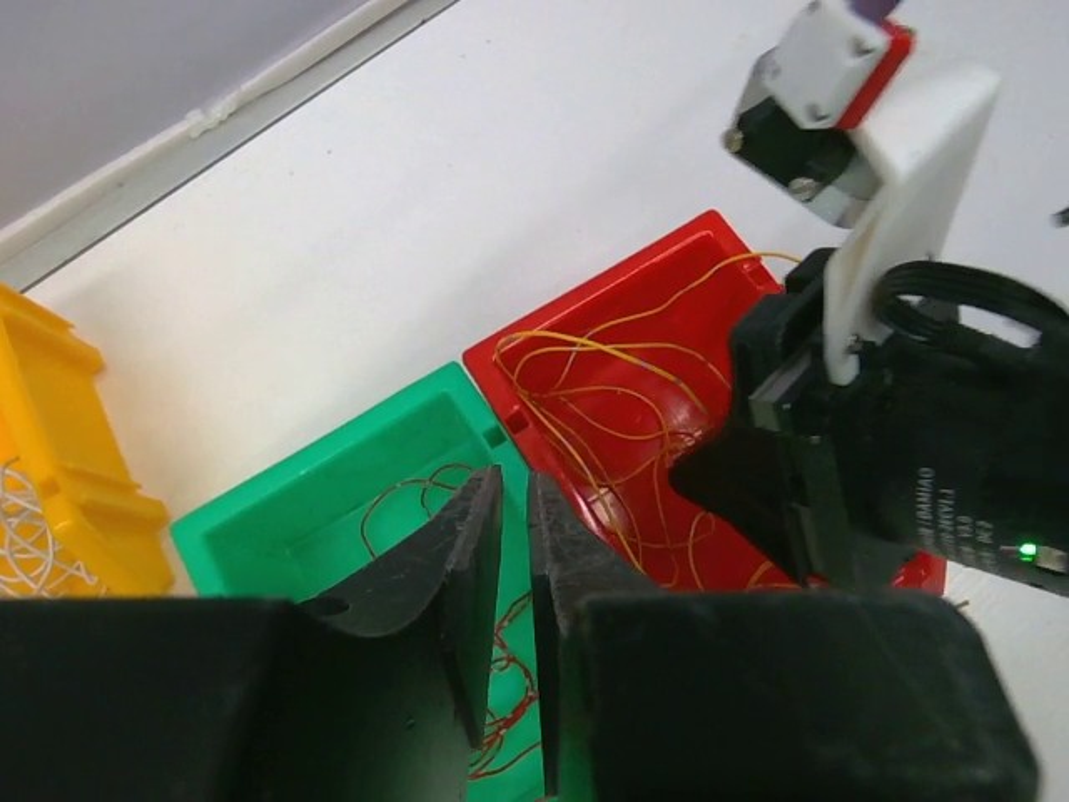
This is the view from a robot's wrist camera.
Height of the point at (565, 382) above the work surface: 1.9 cm
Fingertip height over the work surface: 16.0 cm
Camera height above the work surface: 30.8 cm
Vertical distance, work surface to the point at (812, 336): 15.4 cm
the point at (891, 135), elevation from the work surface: 20.1 cm
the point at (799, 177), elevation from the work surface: 18.7 cm
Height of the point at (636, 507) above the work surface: 0.0 cm
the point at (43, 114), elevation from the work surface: 3.8 cm
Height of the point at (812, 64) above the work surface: 20.7 cm
